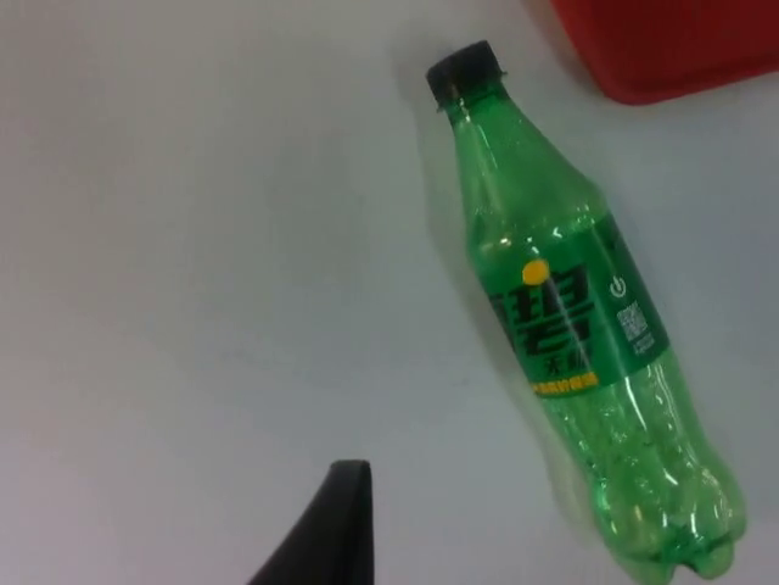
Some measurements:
Along whichever side is longest, how long is the black cap?
29 mm
From where the camera stands, is the red tray or the bottle closer?
the bottle
